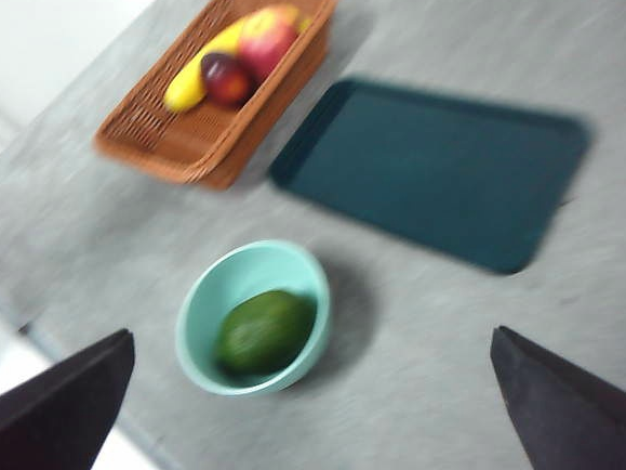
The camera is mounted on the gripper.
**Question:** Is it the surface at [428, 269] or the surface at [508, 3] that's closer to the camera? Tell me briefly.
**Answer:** Closer: the surface at [428, 269]

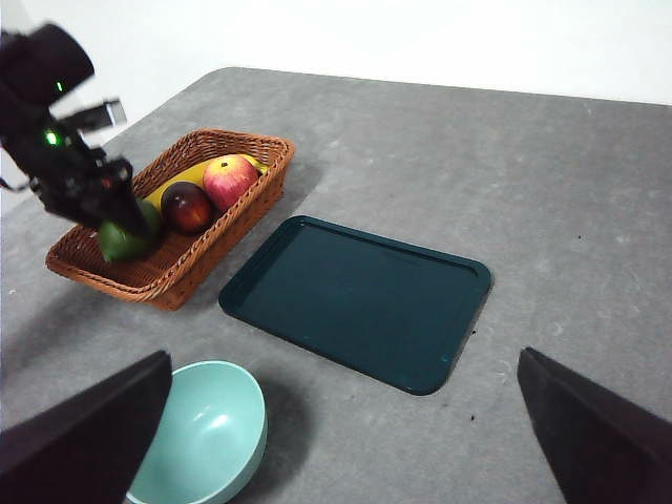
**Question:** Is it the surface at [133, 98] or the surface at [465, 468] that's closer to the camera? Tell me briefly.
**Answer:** Closer: the surface at [465, 468]

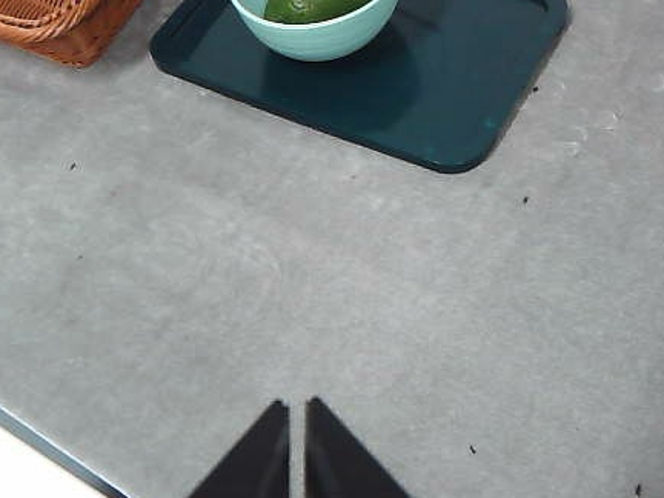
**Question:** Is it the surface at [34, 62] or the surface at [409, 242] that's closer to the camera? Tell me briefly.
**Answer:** Closer: the surface at [409, 242]

